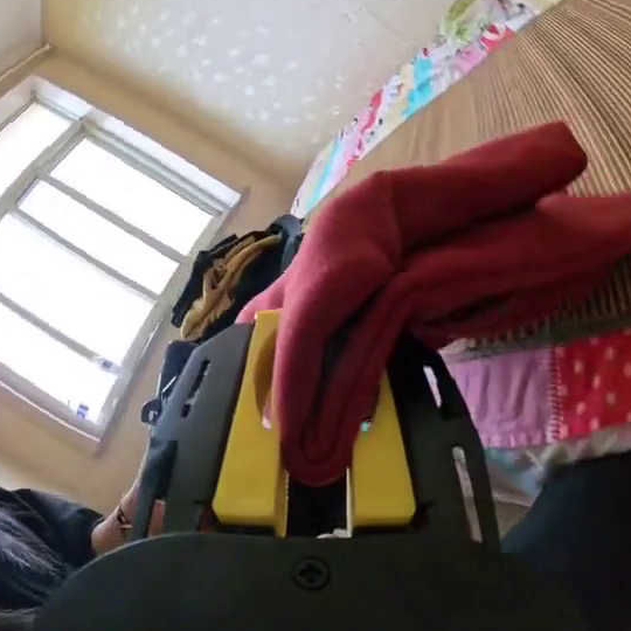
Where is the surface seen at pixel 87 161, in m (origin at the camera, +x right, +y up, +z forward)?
(-1.718, 1.164, 1.971)

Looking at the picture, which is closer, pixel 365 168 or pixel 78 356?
pixel 365 168

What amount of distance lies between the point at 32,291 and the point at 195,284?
163.6cm

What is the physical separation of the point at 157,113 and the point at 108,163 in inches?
20.85

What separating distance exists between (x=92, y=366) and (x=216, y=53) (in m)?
2.10

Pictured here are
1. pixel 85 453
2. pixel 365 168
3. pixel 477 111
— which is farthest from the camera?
pixel 85 453

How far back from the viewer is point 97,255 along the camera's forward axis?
1.90 meters

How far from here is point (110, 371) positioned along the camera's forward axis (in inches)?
69.84

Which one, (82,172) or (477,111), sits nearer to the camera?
(477,111)

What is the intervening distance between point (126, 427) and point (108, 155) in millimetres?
1982

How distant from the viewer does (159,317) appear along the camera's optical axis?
1.98 meters

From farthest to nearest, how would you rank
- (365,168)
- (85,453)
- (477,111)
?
(85,453) → (365,168) → (477,111)

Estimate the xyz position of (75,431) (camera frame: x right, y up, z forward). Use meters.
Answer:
(-1.401, -0.672, 1.544)

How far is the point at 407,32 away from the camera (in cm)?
125.7

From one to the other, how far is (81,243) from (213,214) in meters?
0.99

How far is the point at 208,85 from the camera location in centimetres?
186.9

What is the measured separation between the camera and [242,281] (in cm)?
85.0

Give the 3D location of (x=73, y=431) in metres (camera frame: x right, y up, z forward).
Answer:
(-1.413, -0.672, 1.537)

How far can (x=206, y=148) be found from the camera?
225.3 cm

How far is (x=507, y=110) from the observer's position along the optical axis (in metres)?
0.48

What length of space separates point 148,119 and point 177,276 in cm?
125.3

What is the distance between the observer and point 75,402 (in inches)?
63.89
